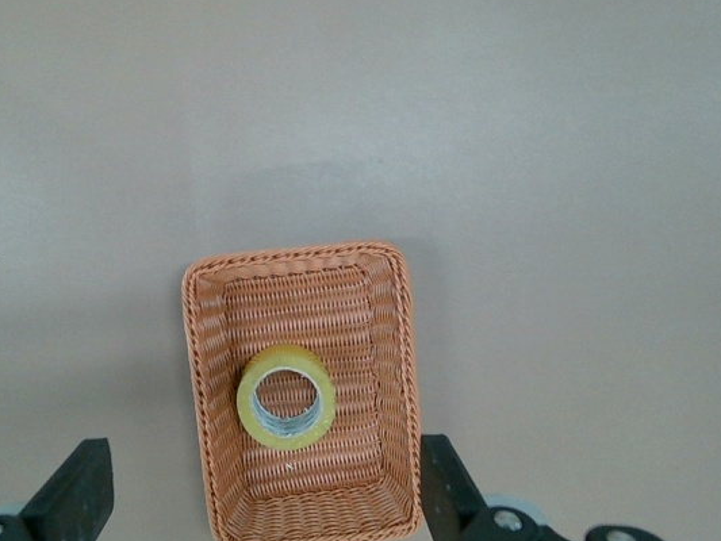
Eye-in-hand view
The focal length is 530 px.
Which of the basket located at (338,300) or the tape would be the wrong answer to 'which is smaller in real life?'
The basket.

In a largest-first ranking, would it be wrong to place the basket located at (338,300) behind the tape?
Yes.

